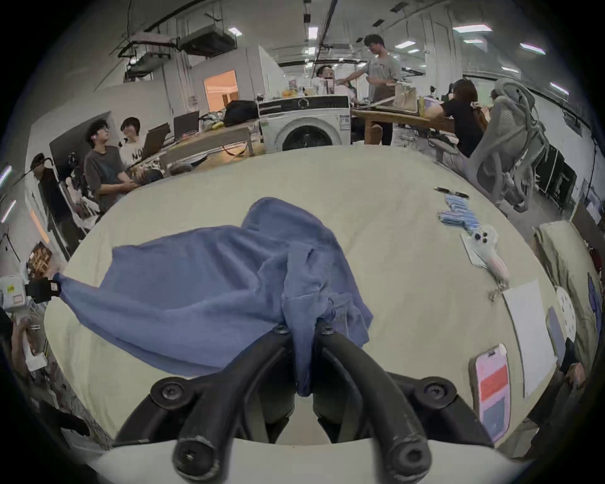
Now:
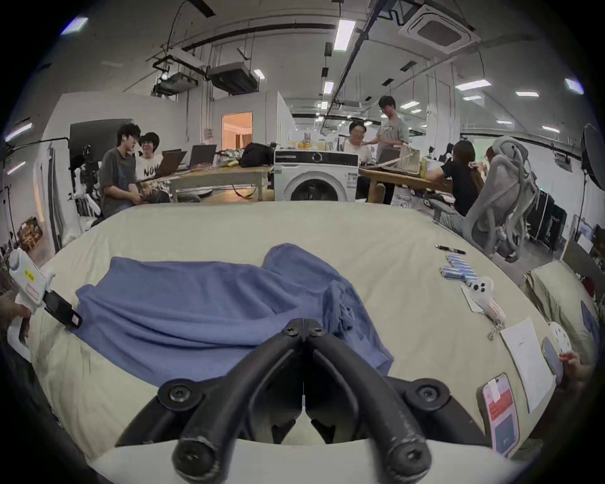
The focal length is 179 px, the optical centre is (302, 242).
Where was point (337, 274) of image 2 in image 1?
[319, 223]
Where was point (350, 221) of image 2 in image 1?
[340, 165]
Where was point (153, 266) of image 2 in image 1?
[147, 246]
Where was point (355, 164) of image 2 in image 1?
[346, 105]
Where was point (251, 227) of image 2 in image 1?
[237, 186]
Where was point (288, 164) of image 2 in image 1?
[273, 115]
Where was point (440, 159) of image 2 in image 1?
[442, 99]
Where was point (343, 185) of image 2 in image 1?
[336, 128]
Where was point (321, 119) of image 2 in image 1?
[311, 65]
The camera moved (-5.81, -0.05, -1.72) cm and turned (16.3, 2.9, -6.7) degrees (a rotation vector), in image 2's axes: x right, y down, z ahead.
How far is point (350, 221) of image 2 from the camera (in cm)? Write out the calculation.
Same point in image 1: (340, 165)
Lens distortion: too large to triangulate
Estimated depth ≈ 67.1 cm
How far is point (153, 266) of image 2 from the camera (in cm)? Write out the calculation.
Same point in image 1: (147, 246)
Lens distortion: too large to triangulate
Estimated depth ≈ 33.6 cm
